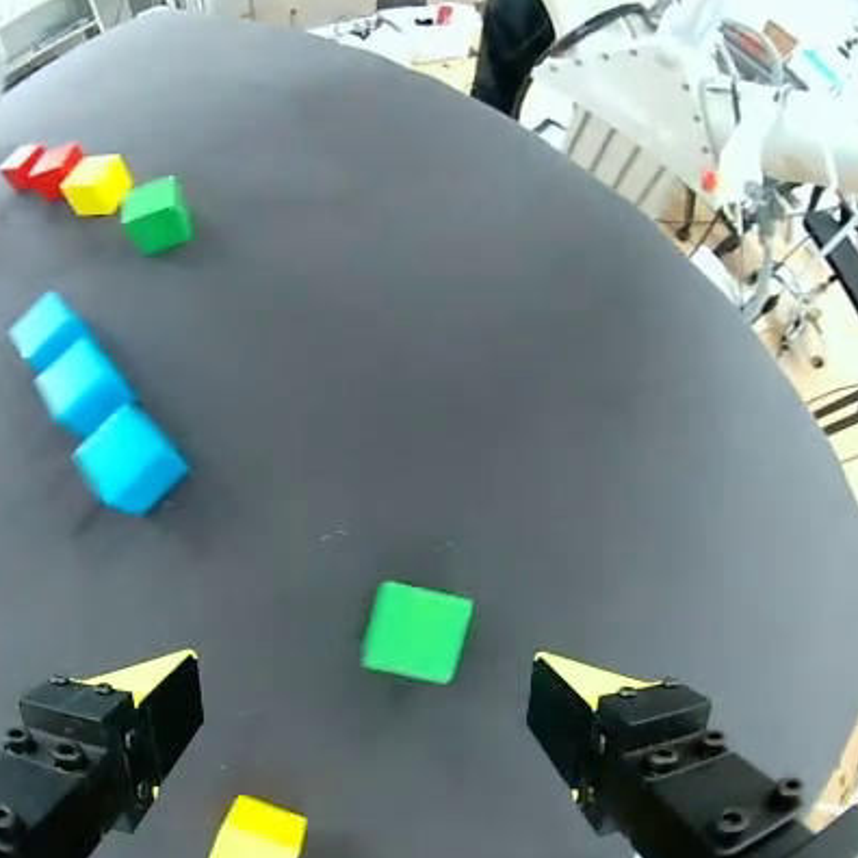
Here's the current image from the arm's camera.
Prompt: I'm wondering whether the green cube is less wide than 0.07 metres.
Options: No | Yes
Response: Yes

